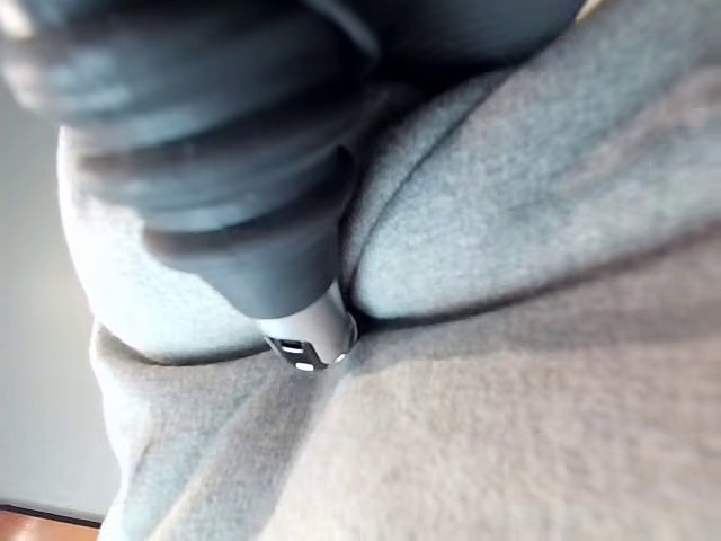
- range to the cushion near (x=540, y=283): 7.7 cm
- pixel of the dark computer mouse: Dark computer mouse not visible
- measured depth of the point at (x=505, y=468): 6.3 cm
